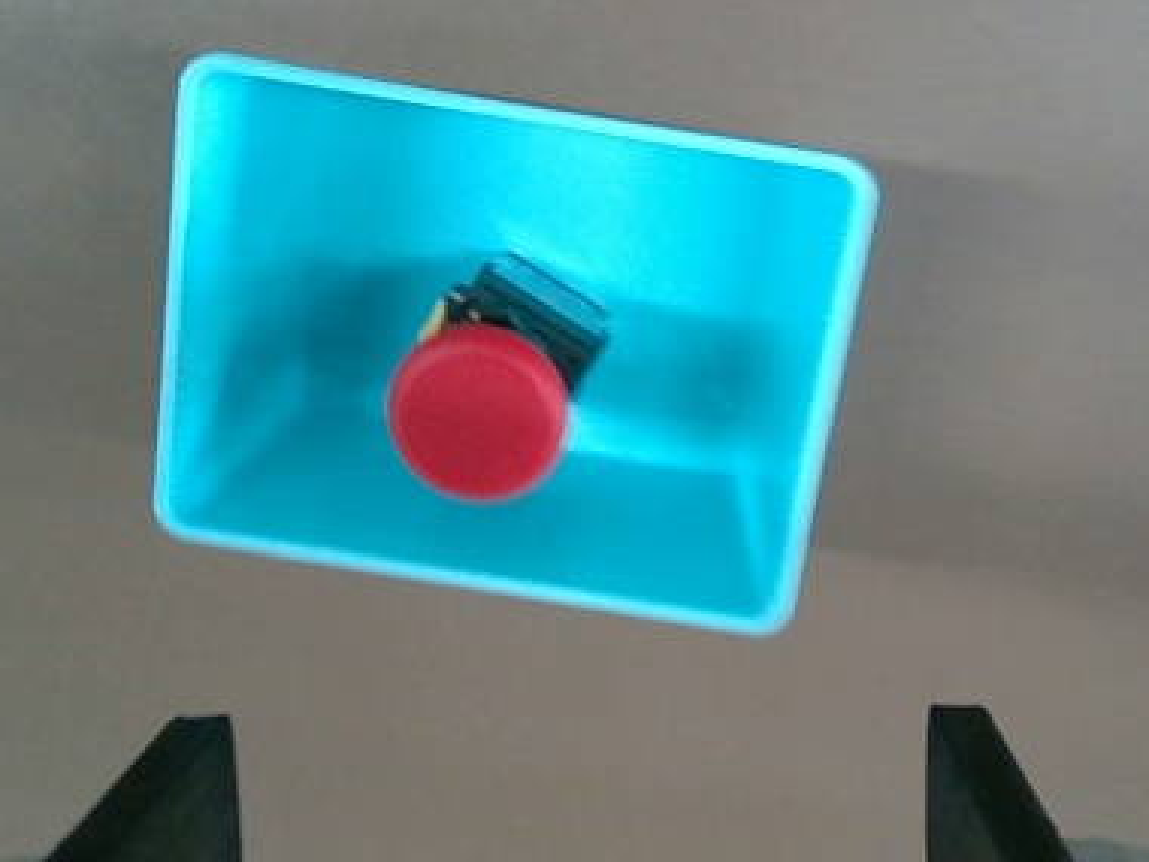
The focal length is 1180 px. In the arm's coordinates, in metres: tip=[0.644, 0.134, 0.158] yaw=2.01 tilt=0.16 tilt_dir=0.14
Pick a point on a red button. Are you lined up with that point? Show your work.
Red button: at (482, 409)
Spot straight below the gripper: (652, 380)
Error right in the image ≈ -0.030 m
Error up in the image ≈ 0.019 m (measured in the arm's xy plane; from this camera angle, the point appears below the landing spot)
Image right, in the arm's axes = (cos(yaw), sin(yaw)) = (cos(2.01), sin(2.01)) = (-0.425, 0.905)
Image up, in the arm's axes = (-sin(yaw), cos(yaw)) = (-0.905, -0.425)
Move = error right × image right + error up × image up = -0.030 × (-0.425, 0.905) + 0.019 × (-0.905, -0.425) = (-0.004, -0.035) m
Goal = tip + move = (0.644, 0.134) + (-0.004, -0.035) = (0.640, 0.099) m
Distance to move = √((-0.004)² + (-0.035)²) = 0.035 m
Lined up (within 0.02 m)? 0.035 ≥ 0.02, so no
